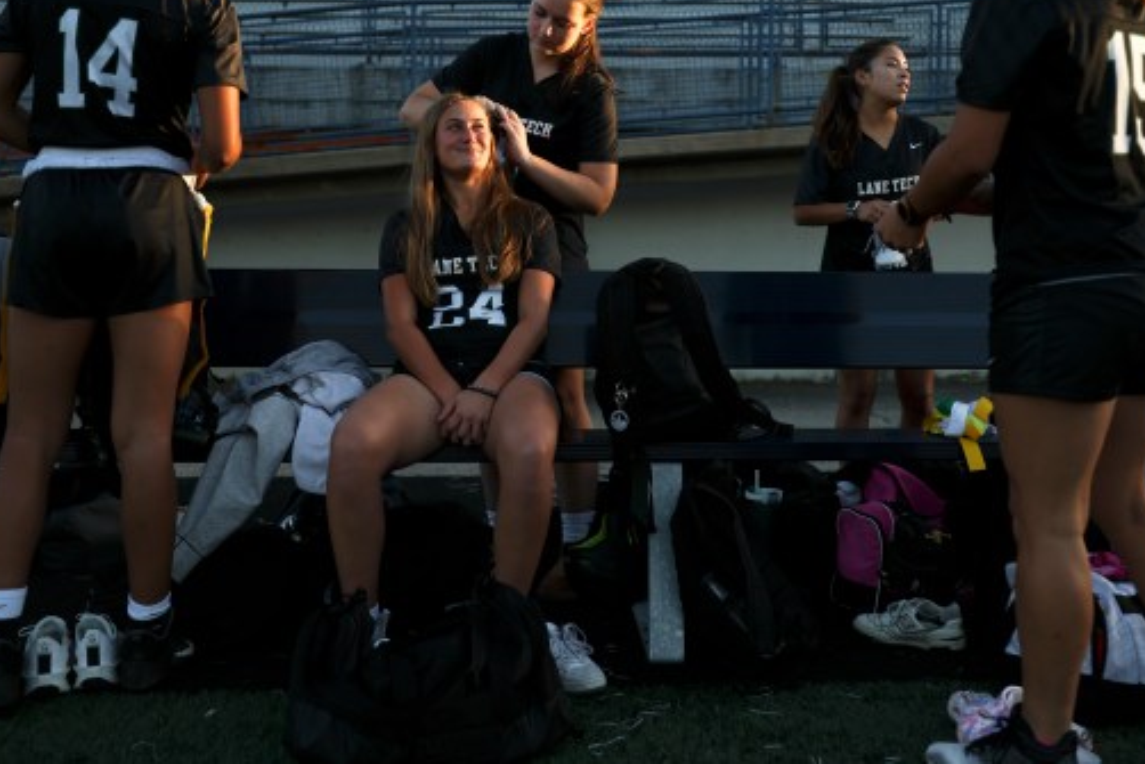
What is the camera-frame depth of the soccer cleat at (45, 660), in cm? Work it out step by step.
Opposite edges: (48, 615), (47, 692)
Actual size across the view ≈ 17.7 cm
Size in the image = √((48 − 47)² + (692 − 615)²) = 77 px
Focal length ≈ 1650 px
Depth = focal length × actual size / size in the image = 1650 × 17.7 / 77 = 379.3 cm
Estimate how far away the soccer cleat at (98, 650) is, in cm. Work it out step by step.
Opposite edges: (87, 612), (85, 687)
Actual size across the view ≈ 17.5 cm
Size in the image = √((87 − 85)² + (687 − 612)²) = 75 px
Depth = focal length × actual size / size in the image = 1650 × 17.5 / 75 = 385.0 cm
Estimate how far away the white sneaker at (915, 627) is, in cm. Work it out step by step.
Opposite edges: (852, 621), (963, 626)
Actual size across the view ≈ 28.0 cm
Size in the image = √((963 − 852)² + (626 − 621)²) = 111 px
Depth = focal length × actual size / size in the image = 1650 × 28.0 / 111 = 416.2 cm
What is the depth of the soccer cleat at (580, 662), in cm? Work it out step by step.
Opposite edges: (565, 623), (587, 695)
Actual size across the view ≈ 17.5 cm
Size in the image = √((587 − 565)² + (695 − 623)²) = 75 px
Depth = focal length × actual size / size in the image = 1650 × 17.5 / 75 = 385.0 cm
